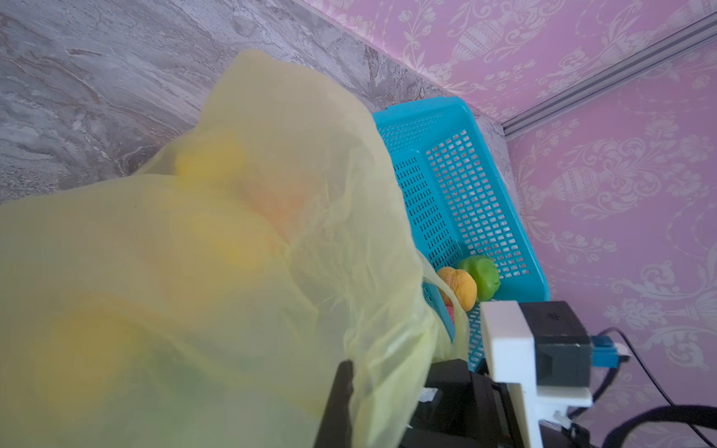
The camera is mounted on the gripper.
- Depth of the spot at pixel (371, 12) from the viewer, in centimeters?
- I'd say 49.2 centimeters.
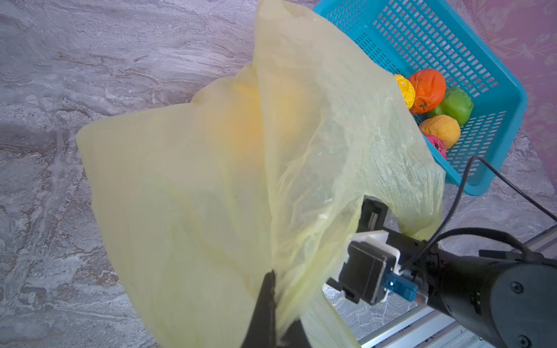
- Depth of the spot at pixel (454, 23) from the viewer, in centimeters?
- I'd say 35.5 centimeters.
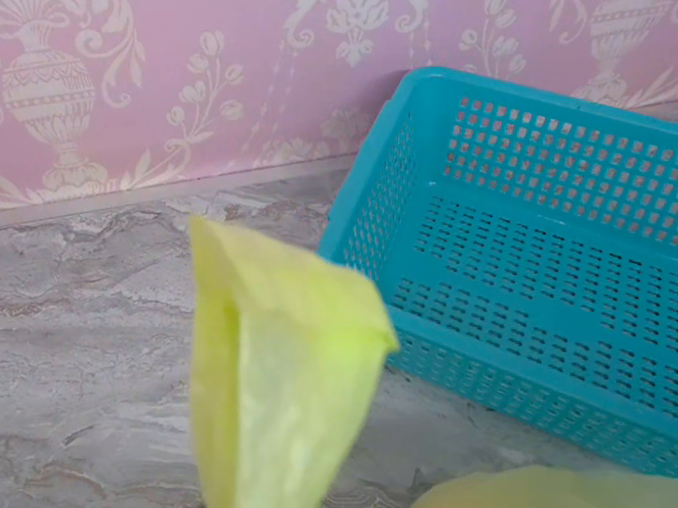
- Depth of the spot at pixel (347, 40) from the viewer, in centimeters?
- I'd say 57.4 centimeters.
